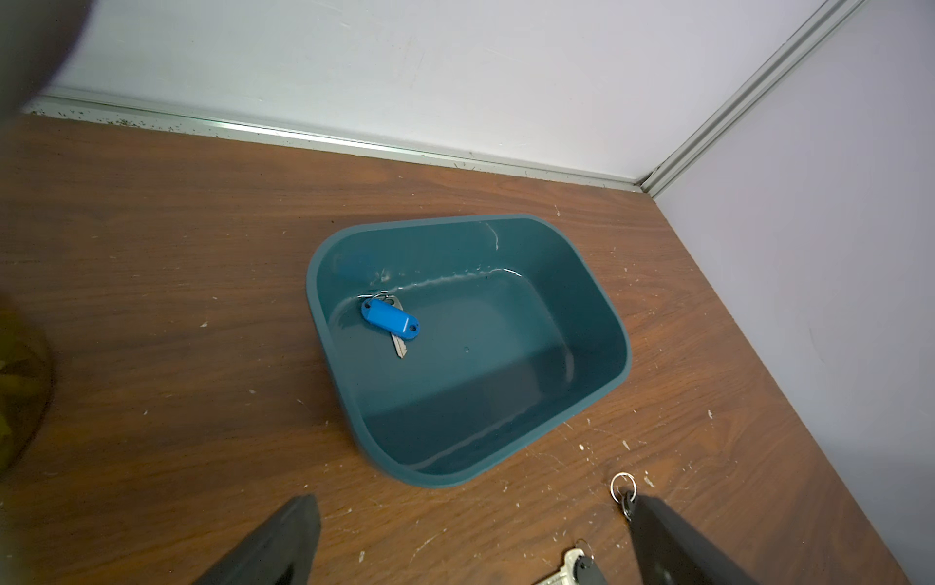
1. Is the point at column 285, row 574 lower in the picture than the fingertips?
Yes.
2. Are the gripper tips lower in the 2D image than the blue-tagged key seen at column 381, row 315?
Yes.
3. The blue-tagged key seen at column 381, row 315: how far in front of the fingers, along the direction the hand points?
Close to 6.7 in.
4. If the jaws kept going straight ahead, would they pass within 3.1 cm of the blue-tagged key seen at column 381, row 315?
No.
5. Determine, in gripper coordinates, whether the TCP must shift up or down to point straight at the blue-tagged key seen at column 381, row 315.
The gripper should go down.
